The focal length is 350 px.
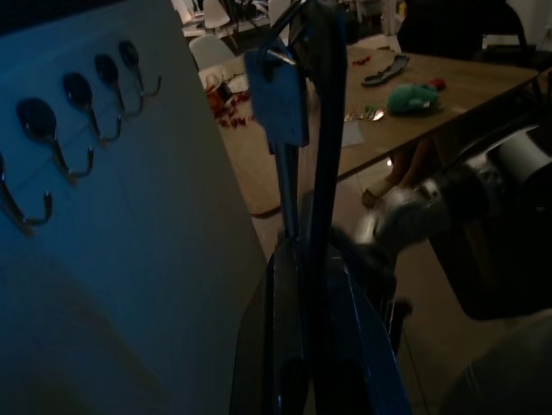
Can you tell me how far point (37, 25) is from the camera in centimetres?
18.8

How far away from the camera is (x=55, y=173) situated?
18.2 cm

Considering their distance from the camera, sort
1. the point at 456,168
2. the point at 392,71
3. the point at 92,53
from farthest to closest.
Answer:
the point at 392,71, the point at 456,168, the point at 92,53

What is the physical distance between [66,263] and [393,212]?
0.976 feet

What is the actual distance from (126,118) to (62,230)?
0.112 m

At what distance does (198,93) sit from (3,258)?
335mm

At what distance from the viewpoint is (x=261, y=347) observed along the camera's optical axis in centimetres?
6.9

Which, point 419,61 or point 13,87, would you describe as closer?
point 13,87

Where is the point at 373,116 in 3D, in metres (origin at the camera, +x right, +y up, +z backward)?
(0.220, 0.205, -0.775)

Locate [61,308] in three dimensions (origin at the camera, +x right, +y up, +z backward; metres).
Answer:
(-0.108, -0.051, -0.172)

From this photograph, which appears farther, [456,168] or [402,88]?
[402,88]

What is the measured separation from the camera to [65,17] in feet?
0.692

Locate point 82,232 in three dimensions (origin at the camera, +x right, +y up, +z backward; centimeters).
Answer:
(-10.9, -1.4, -19.5)

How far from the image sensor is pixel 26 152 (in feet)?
0.546

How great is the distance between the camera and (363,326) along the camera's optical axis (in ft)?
0.233

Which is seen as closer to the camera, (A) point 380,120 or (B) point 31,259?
(B) point 31,259

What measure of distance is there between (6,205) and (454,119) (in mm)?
768

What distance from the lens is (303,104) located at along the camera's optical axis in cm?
8.7

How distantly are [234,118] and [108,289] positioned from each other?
29.78 inches

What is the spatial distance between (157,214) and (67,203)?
9.8cm

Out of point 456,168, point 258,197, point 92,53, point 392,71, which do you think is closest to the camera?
point 92,53

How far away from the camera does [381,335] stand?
0.232 ft

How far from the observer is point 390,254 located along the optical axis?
0.361 meters
